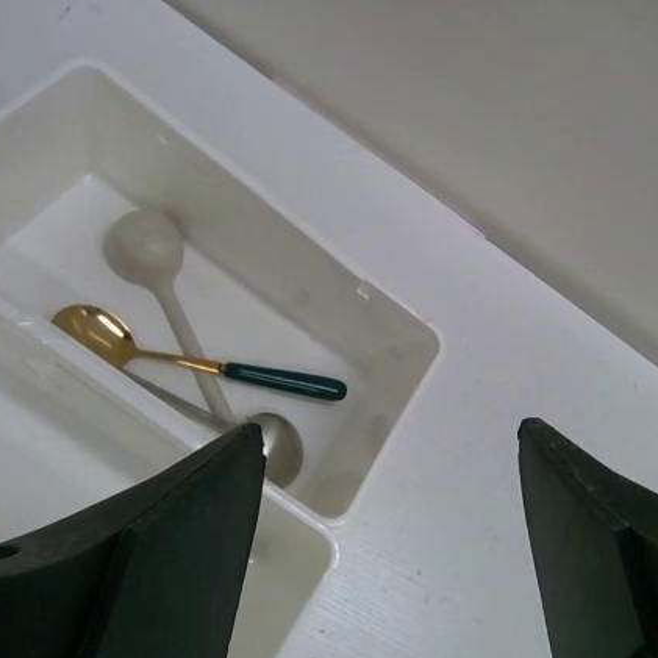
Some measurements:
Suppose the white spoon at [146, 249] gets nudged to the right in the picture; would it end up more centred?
yes

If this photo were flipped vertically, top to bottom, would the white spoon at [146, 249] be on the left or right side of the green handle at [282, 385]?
left

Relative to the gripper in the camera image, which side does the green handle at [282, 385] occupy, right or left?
left

